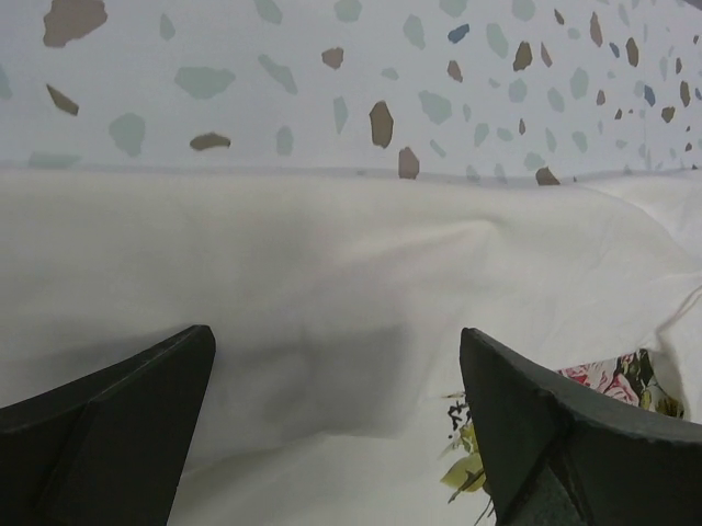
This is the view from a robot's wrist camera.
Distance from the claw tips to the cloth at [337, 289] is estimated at 3 cm.
